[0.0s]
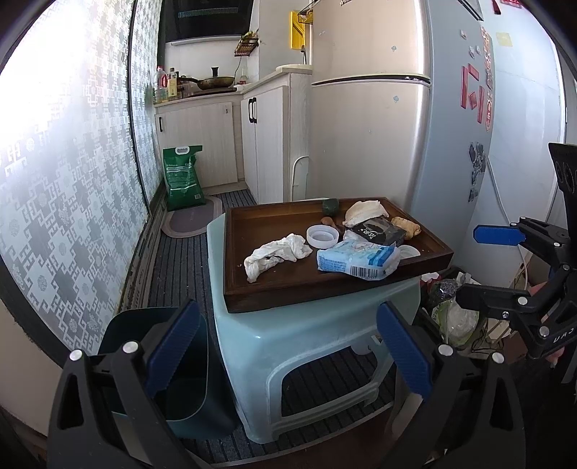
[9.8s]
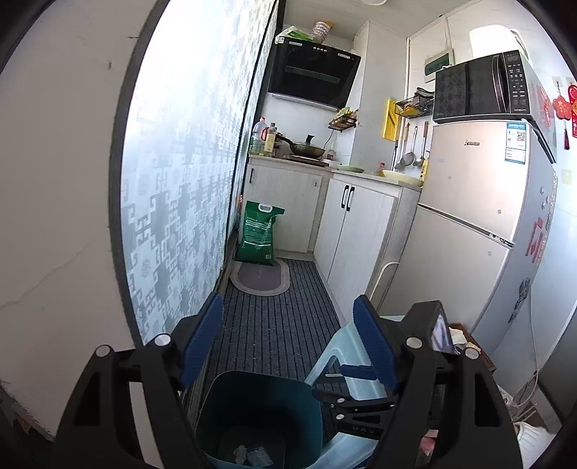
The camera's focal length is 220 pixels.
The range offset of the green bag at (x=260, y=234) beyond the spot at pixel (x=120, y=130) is fifty-four inches.
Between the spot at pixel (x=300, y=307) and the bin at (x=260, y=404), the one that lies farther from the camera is the spot at pixel (x=300, y=307).
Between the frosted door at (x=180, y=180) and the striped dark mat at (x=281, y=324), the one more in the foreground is the frosted door.
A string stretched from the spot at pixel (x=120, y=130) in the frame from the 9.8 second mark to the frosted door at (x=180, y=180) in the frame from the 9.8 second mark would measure nine inches.
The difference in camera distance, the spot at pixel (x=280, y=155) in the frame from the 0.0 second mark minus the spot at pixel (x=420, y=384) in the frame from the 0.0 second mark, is twenty-six inches.
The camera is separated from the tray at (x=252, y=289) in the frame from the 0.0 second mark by seven inches.
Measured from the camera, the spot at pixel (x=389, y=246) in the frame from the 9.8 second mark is thirty inches away.
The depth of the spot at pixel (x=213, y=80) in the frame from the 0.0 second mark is fifty-one inches.
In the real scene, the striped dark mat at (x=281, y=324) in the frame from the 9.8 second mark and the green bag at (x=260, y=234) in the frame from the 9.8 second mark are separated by twenty-seven inches, point to point.
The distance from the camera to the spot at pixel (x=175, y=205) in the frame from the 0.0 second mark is fifty-two inches.
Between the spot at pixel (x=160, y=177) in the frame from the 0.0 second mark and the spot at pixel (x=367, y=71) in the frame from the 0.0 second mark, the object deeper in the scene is the spot at pixel (x=160, y=177) in the frame from the 0.0 second mark.
